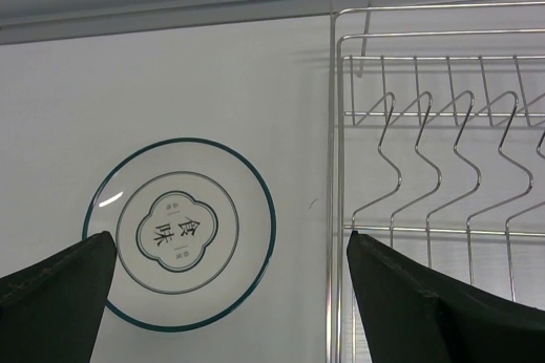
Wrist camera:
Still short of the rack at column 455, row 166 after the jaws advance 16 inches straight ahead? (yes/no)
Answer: No.
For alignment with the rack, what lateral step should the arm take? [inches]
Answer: Right: 7.9 inches.
